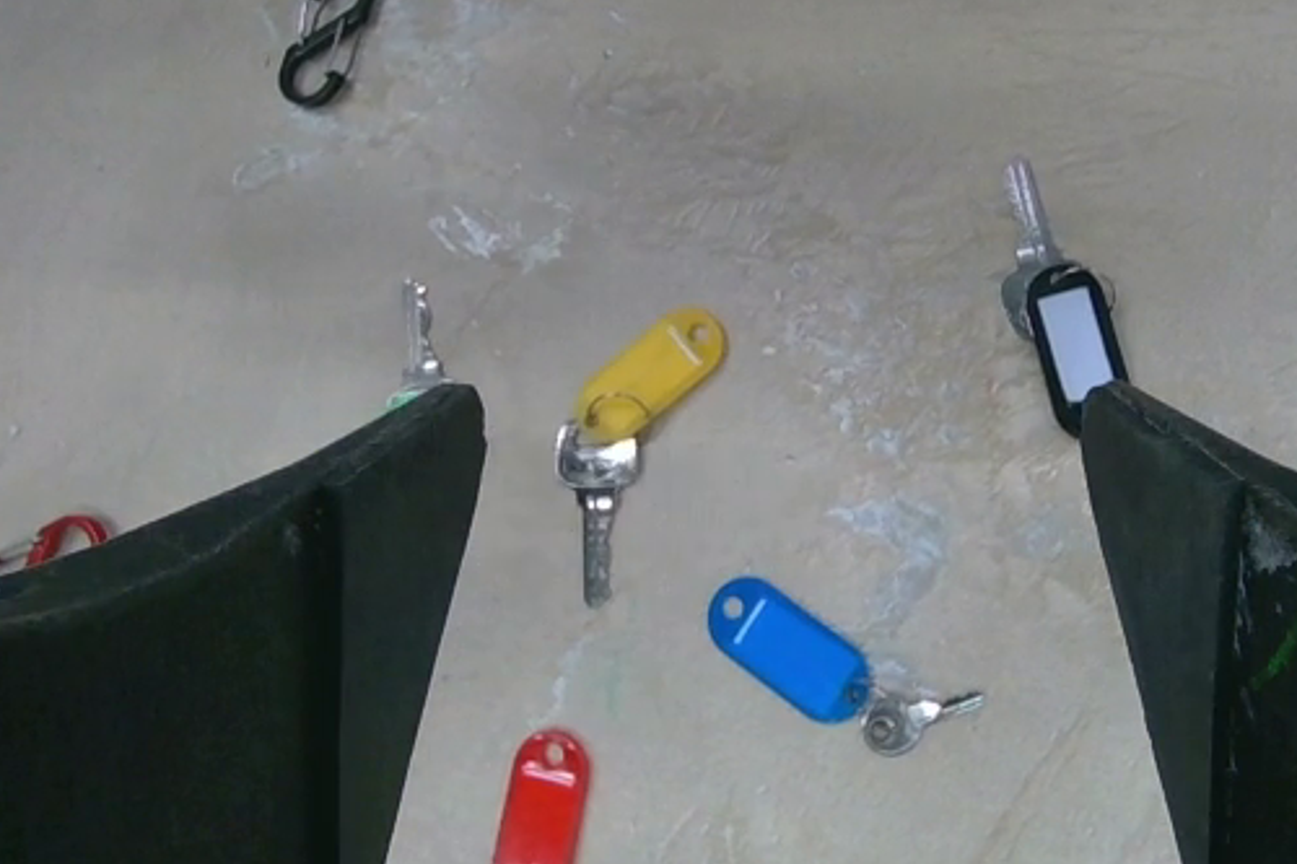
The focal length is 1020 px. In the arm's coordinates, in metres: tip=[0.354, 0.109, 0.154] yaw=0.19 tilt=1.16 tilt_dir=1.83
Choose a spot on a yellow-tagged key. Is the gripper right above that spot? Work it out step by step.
Yellow-tagged key: pixel (636, 400)
Going straight down, the gripper lands at: (870, 482)
Error right in the image ≈ -0.066 m
Error up in the image ≈ 0.024 m
Image right, in the arm's axes = (cos(yaw), sin(yaw)) = (cos(0.19), sin(0.19)) = (0.982, 0.189)
Image up, in the arm's axes = (-sin(yaw), cos(yaw)) = (-0.189, 0.982)
Move = error right × image right + error up × image up = -0.066 × (0.982, 0.189) + 0.024 × (-0.189, 0.982) = (-0.069, 0.011) m
Goal = tip + move = (0.354, 0.109) + (-0.069, 0.011) = (0.285, 0.120) m
Distance to move = √((-0.069)² + 0.011²) = 0.070 m
Lined up (within 0.02 m)? 0.070 ≥ 0.02, so no
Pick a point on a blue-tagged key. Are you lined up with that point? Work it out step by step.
Blue-tagged key: pixel (792, 649)
Going straight down, the gripper lands at: (870, 482)
Error right in the image ≈ -0.023 m
Error up in the image ≈ -0.044 m
Image right, in the arm's axes = (cos(yaw), sin(yaw)) = (cos(0.19), sin(0.19)) = (0.982, 0.189)
Image up, in the arm's axes = (-sin(yaw), cos(yaw)) = (-0.189, 0.982)
Move = error right × image right + error up × image up = -0.023 × (0.982, 0.189) + (-0.044) × (-0.189, 0.982) = (-0.014, -0.048) m
Goal = tip + move = (0.354, 0.109) + (-0.014, -0.048) = (0.340, 0.061) m
Distance to move = √((-0.014)² + (-0.048)²) = 0.050 m
Lined up (within 0.02 m)? 0.050 ≥ 0.02, so no
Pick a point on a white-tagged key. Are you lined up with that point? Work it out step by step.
White-tagged key: pixel (1064, 330)
Going straight down, the gripper lands at: (870, 482)
Error right in the image ≈ 0.054 m
Error up in the image ≈ 0.039 m
Image right, in the arm's axes = (cos(yaw), sin(yaw)) = (cos(0.19), sin(0.19)) = (0.982, 0.189)
Image up, in the arm's axes = (-sin(yaw), cos(yaw)) = (-0.189, 0.982)
Move = error right × image right + error up × image up = 0.054 × (0.982, 0.189) + 0.039 × (-0.189, 0.982) = (0.046, 0.049) m
Goal = tip + move = (0.354, 0.109) + (0.046, 0.049) = (0.400, 0.158) m
Distance to move = √(0.046² + 0.049²) = 0.067 m
Lined up (within 0.02 m)? 0.067 ≥ 0.02, so no
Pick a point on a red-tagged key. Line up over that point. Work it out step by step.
Red-tagged key: pixel (538, 803)
Going straight down, the gripper lands at: (870, 482)
Error right in the image ≈ -0.094 m
Error up in the image ≈ -0.085 m
Image right, in the arm's axes = (cos(yaw), sin(yaw)) = (cos(0.19), sin(0.19)) = (0.982, 0.189)
Image up, in the arm's axes = (-sin(yaw), cos(yaw)) = (-0.189, 0.982)
Move = error right × image right + error up × image up = -0.094 × (0.982, 0.189) + (-0.085) × (-0.189, 0.982) = (-0.076, -0.101) m
Goal = tip + move = (0.354, 0.109) + (-0.076, -0.101) = (0.278, 0.008) m
Distance to move = √((-0.076)² + (-0.101)²) = 0.126 m
Already lined up (within 0.02 m)? 0.126 ≥ 0.02, so no
